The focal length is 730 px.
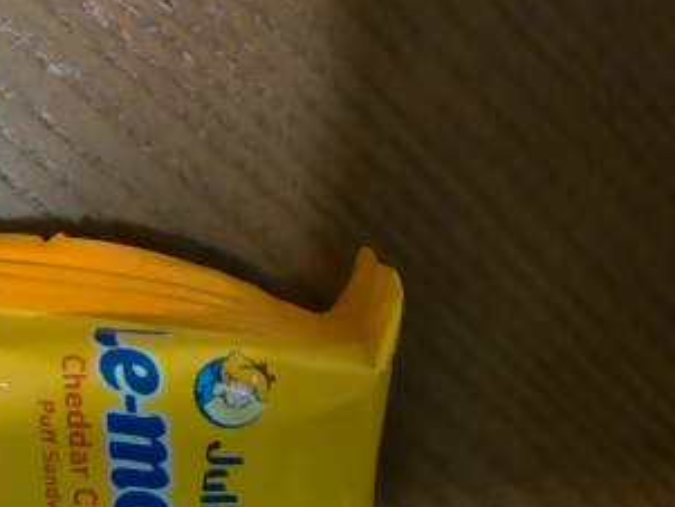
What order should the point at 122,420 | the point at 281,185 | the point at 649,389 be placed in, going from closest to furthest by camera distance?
the point at 122,420, the point at 281,185, the point at 649,389

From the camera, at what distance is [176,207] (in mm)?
94

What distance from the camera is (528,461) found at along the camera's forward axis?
117mm

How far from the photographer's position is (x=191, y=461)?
0.074 m

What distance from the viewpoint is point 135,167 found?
91 mm

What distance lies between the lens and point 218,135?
0.094 metres

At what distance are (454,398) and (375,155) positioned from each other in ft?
0.123

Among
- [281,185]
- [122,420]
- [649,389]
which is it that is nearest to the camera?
[122,420]

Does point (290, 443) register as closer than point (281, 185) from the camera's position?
Yes

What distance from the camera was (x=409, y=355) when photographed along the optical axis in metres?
0.108

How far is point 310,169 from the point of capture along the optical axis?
0.324 feet

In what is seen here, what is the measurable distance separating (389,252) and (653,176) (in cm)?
4.0

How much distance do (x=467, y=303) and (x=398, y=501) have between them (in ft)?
0.103

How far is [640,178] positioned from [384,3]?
45mm

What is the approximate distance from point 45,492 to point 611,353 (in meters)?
0.085

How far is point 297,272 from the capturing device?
0.100 meters

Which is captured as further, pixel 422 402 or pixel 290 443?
pixel 422 402

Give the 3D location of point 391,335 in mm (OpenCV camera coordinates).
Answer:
(6, 9, 85)

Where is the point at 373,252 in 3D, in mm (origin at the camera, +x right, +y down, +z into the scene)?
(4, 0, 103)

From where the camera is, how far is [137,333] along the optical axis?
76mm

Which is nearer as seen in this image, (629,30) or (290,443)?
(290,443)

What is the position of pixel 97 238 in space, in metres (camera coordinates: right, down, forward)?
(-0.031, -0.002, 0.091)

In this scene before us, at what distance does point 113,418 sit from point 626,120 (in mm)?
82
